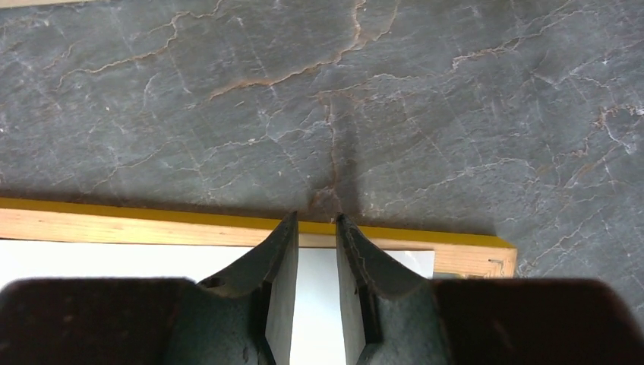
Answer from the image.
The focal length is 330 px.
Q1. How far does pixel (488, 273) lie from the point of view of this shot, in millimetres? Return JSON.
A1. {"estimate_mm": 158}

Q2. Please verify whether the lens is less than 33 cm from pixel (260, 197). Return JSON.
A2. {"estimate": true}

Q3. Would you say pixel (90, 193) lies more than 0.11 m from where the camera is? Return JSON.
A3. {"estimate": true}

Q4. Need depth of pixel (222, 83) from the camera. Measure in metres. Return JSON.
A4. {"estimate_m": 0.166}

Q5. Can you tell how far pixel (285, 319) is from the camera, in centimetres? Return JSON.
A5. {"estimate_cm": 9.1}

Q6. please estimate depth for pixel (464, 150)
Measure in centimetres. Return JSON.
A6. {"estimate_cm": 16.8}

